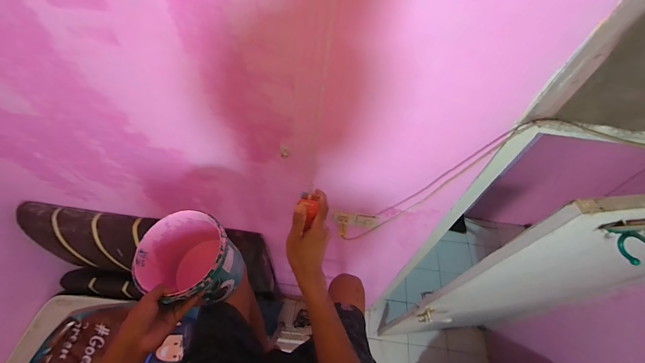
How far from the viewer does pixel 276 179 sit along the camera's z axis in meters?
0.933

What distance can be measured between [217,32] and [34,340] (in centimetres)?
216.3

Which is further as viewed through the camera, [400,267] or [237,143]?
[400,267]

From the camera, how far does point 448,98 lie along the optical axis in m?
0.667

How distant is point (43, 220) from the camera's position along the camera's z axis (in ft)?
4.486

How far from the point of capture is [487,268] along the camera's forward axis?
807 mm

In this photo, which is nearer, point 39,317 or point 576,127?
point 576,127

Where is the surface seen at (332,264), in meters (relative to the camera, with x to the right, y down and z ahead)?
(0.053, 0.456, 1.549)

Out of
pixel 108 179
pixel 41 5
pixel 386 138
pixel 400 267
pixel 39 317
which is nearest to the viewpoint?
pixel 41 5

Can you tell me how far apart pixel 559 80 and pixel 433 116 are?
247 millimetres

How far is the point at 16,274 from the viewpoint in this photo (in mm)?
1564

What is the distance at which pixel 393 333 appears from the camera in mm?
2219

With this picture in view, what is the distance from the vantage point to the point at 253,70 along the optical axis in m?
0.599

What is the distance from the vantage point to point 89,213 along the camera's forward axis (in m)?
1.510

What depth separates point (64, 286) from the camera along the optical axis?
1808 millimetres

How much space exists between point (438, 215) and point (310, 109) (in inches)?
22.81

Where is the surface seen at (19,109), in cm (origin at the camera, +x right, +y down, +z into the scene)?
(-91.8, -22.0, 85.6)

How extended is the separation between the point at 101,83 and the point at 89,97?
0.090 meters

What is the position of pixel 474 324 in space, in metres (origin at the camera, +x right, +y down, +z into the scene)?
(1.145, 1.079, 2.134)

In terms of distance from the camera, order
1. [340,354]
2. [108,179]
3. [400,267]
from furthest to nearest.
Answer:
[400,267] > [108,179] > [340,354]

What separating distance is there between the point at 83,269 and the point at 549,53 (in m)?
2.536

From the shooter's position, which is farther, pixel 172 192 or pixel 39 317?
pixel 39 317

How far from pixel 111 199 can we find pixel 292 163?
3.248 ft
